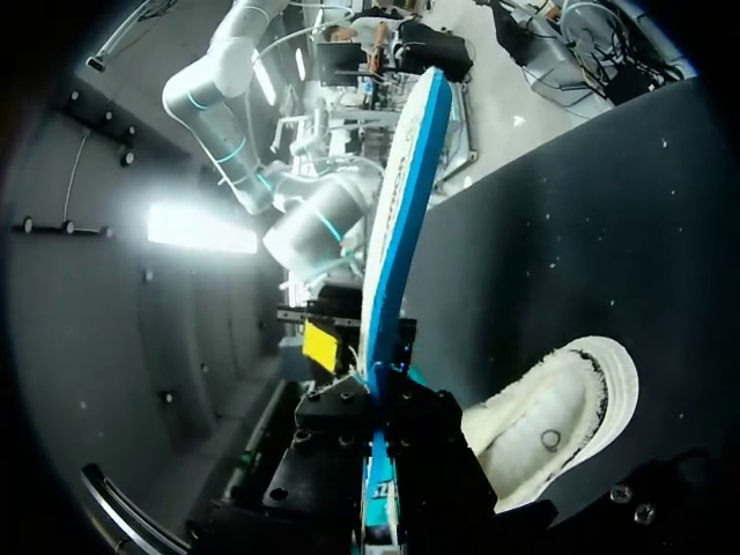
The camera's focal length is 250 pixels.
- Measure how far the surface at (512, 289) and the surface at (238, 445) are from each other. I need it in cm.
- About 429.4 centimeters, straight-line.
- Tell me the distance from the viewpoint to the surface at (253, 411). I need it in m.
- It's roughly 3.689 meters from the lens.
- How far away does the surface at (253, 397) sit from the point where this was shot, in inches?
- 157.8 inches.
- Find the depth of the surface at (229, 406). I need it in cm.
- Estimated at 339.7 centimeters.
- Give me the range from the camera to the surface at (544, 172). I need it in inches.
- Roughly 6.3 inches.
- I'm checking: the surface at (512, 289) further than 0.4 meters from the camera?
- No
